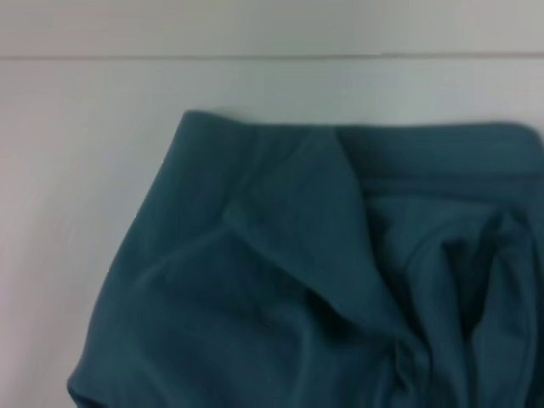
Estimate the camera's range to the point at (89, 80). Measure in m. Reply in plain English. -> The camera is separated from the point at (89, 80) by 0.471 m.
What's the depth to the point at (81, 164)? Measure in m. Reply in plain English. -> Along the camera's viewing axis, the point at (81, 164) is 0.434 m out.
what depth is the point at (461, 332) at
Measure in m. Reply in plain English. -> The range from the camera to the point at (461, 332) is 0.265 m.
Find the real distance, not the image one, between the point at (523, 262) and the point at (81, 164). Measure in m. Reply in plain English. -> The actual distance between the point at (523, 262) and the point at (81, 164) is close to 0.341 m.
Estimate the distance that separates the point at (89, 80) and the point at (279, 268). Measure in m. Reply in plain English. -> Measured in 3D, the distance from the point at (89, 80) to the point at (279, 268) is 0.278 m.
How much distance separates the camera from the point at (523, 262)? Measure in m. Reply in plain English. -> Along the camera's viewing axis, the point at (523, 262) is 0.265 m out.
